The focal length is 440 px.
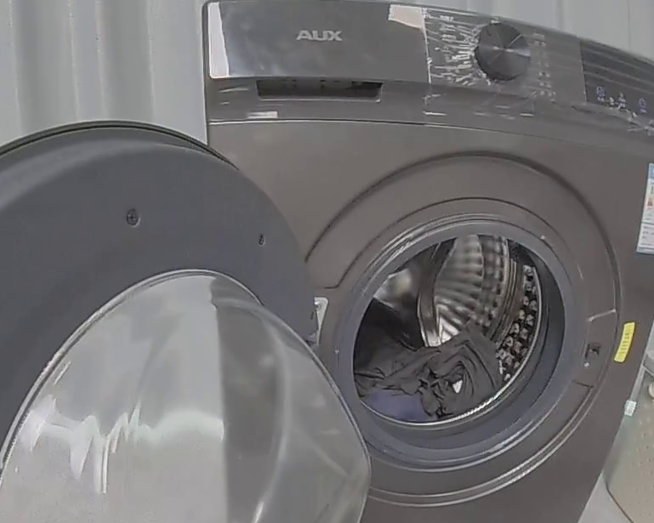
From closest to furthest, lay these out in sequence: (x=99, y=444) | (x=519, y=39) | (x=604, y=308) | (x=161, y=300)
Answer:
1. (x=99, y=444)
2. (x=161, y=300)
3. (x=519, y=39)
4. (x=604, y=308)

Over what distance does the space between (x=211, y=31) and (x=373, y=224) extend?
250 mm

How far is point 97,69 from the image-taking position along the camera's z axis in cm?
84.9

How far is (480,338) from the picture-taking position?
27.09 inches

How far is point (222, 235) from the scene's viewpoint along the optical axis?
0.279m

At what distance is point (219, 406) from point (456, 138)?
36.7 centimetres

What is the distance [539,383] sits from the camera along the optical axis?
22.85 inches

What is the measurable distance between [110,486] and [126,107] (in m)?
0.913

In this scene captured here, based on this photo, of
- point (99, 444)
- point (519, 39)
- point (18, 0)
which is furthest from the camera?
point (18, 0)

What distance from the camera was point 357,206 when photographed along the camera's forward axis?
46.9 cm

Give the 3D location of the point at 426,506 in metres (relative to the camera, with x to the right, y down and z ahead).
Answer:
(0.154, 0.337, 0.567)

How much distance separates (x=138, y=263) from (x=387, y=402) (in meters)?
0.530

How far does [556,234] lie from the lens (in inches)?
20.31

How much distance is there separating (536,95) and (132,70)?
2.611 ft

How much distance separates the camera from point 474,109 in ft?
1.495

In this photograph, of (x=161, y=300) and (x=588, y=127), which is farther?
(x=588, y=127)

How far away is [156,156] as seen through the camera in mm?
218

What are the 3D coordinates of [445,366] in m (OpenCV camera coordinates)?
(0.185, 0.156, 0.671)

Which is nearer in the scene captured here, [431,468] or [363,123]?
[363,123]

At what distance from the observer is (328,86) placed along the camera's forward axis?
0.431 meters

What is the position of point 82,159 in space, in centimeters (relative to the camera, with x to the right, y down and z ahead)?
(-10.5, -5.0, 17.8)

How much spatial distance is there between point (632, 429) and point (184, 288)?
107.3cm

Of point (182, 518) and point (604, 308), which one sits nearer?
point (182, 518)
